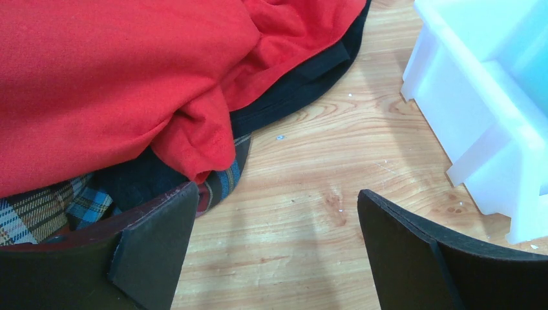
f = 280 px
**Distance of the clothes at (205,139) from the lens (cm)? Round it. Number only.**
20

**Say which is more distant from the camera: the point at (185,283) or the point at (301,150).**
point at (301,150)

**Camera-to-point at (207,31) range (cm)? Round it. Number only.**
21

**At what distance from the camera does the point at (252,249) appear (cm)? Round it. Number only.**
21

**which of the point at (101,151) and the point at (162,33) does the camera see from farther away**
point at (162,33)

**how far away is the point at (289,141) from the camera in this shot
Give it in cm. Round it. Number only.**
25

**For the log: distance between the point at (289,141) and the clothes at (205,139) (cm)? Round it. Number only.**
8

